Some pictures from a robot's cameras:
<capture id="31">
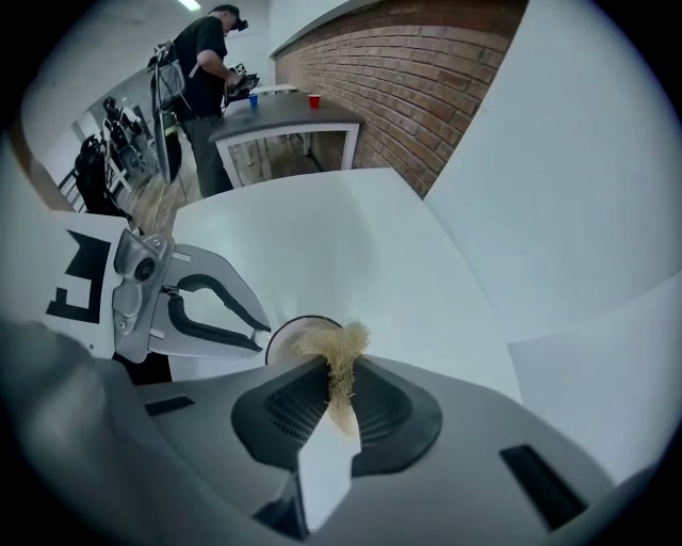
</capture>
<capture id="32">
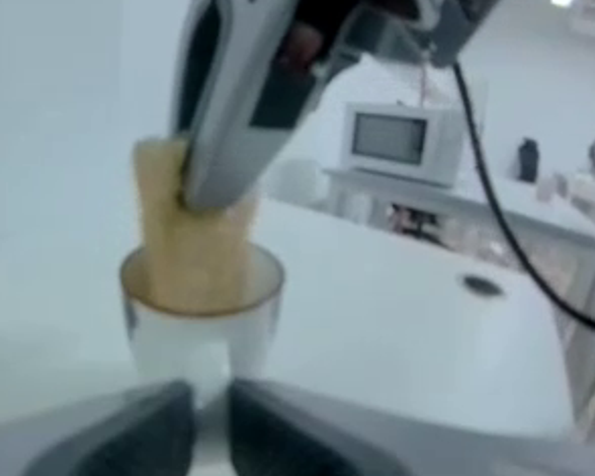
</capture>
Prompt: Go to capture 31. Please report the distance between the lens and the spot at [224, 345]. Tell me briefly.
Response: About 0.114 metres.

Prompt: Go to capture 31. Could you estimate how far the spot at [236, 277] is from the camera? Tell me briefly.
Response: I'd estimate 0.133 metres.

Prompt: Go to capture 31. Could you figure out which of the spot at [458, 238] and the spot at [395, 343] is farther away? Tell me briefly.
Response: The spot at [458, 238] is the more distant one.

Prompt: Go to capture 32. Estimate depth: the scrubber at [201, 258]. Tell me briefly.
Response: About 0.128 metres from the camera.

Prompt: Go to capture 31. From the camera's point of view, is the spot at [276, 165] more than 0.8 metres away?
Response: yes

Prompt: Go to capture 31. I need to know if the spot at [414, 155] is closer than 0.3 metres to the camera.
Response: no

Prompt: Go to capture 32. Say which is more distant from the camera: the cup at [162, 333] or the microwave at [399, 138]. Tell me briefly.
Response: I'd go with the microwave.

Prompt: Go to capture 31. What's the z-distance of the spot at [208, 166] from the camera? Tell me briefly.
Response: Approximately 0.647 metres.

